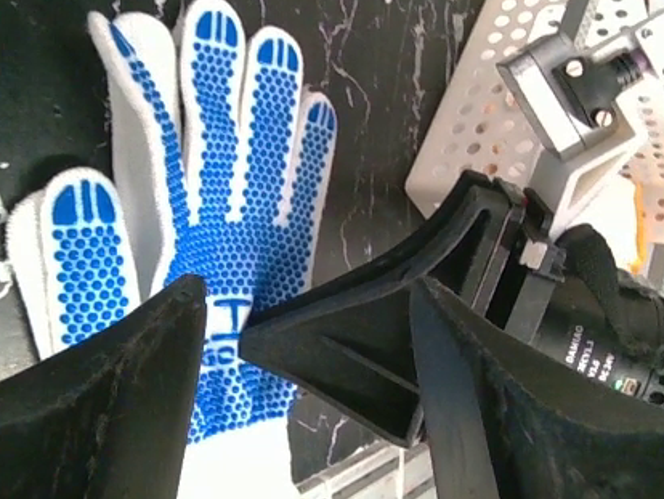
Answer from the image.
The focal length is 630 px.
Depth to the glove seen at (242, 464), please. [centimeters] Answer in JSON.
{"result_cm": 26.3}
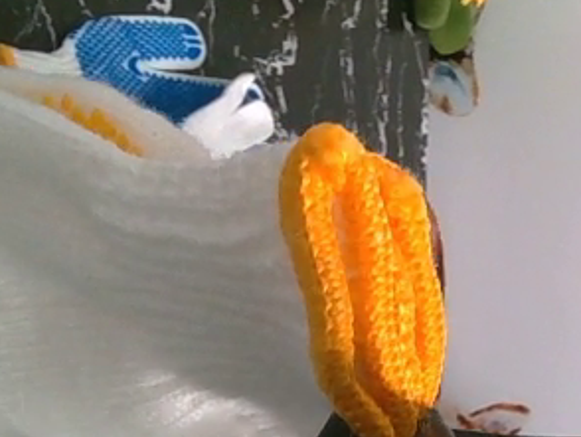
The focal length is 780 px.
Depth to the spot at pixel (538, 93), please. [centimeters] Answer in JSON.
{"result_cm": 83.6}
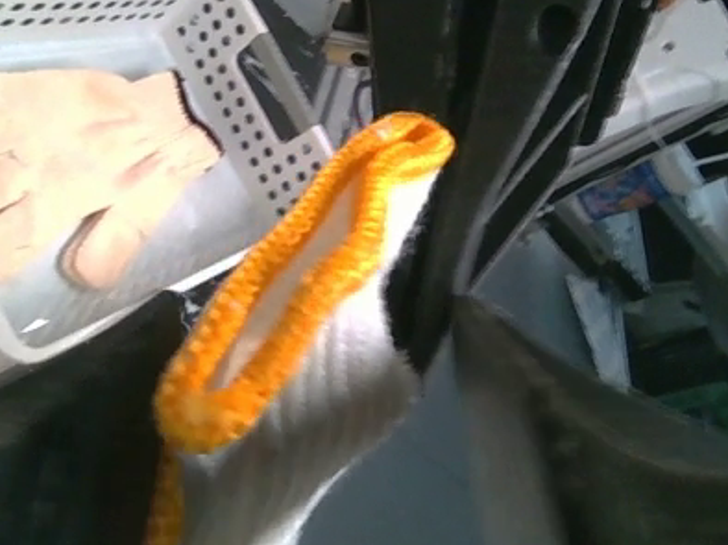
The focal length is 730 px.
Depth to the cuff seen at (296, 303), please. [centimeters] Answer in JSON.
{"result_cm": 10.4}
